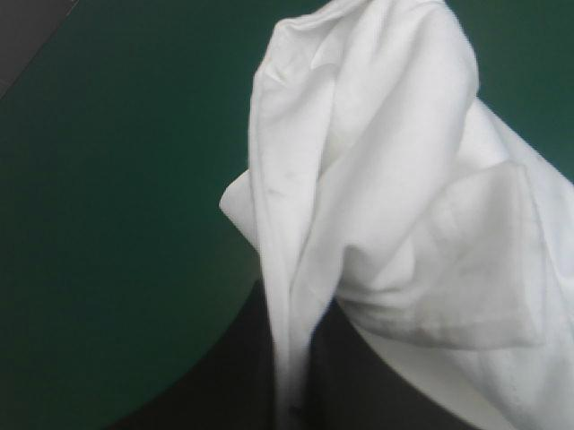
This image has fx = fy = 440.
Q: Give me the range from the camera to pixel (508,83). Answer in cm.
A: 23.3 centimeters
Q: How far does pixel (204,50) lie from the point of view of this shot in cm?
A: 36.0 centimeters
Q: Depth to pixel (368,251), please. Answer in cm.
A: 12.0 centimeters
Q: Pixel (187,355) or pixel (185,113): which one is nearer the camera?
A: Pixel (187,355)
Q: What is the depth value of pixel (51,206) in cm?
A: 39.3 centimeters
